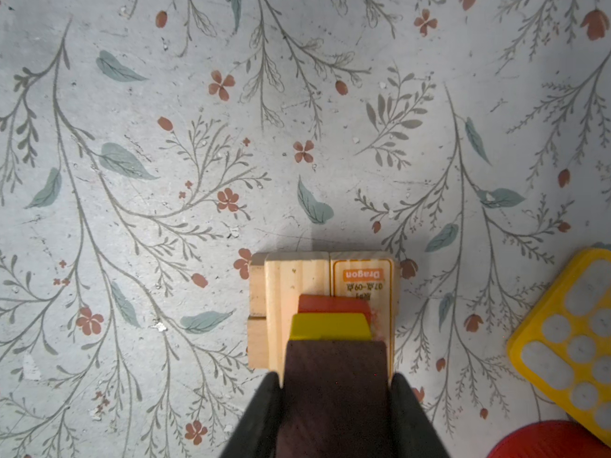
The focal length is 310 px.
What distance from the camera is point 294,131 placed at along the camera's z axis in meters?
0.173

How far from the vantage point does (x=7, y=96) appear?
17.8 cm

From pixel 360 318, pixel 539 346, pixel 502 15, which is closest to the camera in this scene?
pixel 360 318

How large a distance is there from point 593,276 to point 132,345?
272 mm

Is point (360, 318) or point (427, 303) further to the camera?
point (427, 303)

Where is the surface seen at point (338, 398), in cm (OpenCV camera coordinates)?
(1.0, 4.3, 8.7)

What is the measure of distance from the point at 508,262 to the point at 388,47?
0.137 meters

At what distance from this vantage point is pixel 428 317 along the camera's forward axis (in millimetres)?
187

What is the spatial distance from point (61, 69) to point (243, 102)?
9.5 cm

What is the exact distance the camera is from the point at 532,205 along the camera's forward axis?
17.2 cm

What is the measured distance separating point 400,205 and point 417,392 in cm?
11.2

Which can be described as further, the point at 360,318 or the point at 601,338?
the point at 601,338

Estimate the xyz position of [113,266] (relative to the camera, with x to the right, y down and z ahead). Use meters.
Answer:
(-0.107, 0.019, 0.191)

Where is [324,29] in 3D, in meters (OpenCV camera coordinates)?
(0.011, -0.101, 0.163)

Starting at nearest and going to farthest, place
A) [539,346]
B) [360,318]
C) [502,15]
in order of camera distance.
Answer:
[360,318] < [502,15] < [539,346]

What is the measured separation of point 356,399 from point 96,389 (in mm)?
186

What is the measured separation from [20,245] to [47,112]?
0.071m

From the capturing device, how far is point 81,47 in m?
0.171

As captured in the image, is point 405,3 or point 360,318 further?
point 405,3

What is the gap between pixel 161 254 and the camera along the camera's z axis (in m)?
0.189

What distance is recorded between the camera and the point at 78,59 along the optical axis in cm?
17.3

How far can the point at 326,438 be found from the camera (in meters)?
0.084

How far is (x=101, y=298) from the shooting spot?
0.195 meters
